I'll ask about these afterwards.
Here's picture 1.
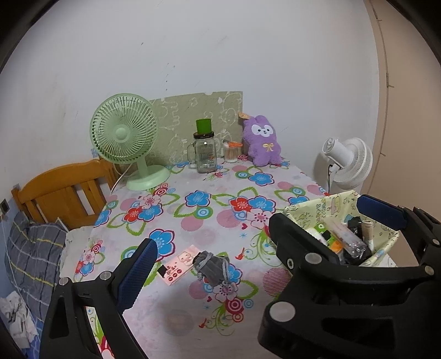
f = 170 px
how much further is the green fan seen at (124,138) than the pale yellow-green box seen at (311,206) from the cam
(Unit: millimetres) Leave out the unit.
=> 121
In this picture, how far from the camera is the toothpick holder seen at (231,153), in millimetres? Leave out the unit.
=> 650
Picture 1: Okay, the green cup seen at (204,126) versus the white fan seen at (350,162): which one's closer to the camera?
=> green cup
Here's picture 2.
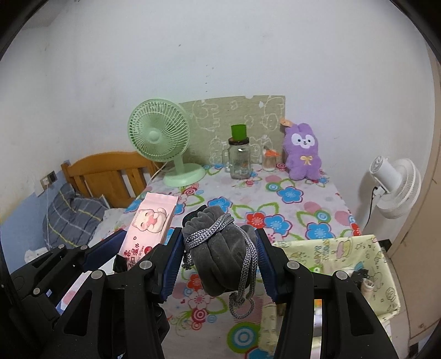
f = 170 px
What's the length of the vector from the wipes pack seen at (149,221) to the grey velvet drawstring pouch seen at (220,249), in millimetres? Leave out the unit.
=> 81
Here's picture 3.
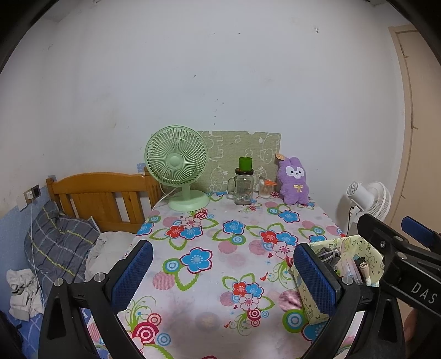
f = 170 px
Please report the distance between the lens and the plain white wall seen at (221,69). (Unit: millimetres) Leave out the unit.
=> 588
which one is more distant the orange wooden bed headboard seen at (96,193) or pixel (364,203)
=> orange wooden bed headboard seen at (96,193)
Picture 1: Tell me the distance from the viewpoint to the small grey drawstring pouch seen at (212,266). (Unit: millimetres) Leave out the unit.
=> 253
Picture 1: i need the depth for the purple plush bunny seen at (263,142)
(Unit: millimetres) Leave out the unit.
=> 603
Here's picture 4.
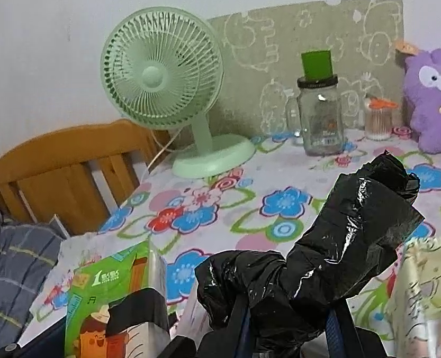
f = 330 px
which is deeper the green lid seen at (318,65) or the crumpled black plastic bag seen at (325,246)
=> green lid
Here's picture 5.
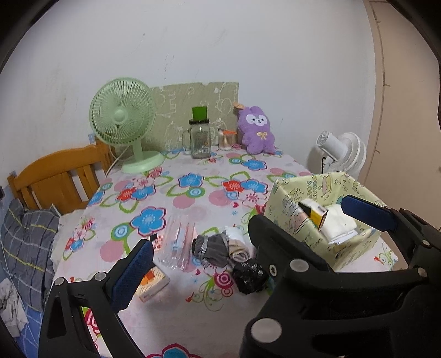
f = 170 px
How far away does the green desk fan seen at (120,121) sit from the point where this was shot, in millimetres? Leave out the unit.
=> 385
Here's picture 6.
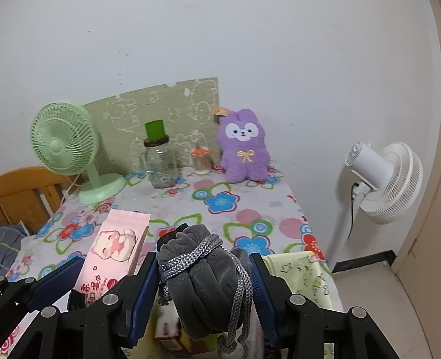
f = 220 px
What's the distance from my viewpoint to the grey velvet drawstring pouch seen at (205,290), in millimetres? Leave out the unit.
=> 89
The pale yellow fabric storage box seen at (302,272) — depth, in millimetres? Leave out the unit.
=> 227
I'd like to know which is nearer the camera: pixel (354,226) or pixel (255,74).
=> pixel (255,74)
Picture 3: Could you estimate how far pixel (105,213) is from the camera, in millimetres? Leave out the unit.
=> 817
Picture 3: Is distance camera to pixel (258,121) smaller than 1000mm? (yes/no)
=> yes
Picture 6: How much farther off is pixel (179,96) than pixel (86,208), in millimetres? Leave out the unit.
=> 85
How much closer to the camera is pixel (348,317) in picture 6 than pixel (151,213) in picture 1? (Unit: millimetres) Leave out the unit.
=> 366
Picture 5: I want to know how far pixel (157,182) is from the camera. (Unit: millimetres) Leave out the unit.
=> 466
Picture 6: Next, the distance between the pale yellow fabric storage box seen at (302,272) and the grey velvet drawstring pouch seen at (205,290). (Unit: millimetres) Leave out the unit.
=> 183
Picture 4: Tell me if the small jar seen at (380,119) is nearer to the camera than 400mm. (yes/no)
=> no
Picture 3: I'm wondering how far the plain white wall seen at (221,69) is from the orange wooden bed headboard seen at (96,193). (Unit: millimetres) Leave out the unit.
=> 901
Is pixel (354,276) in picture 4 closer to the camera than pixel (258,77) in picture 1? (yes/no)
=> yes
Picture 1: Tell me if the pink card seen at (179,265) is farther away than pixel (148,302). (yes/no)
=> yes
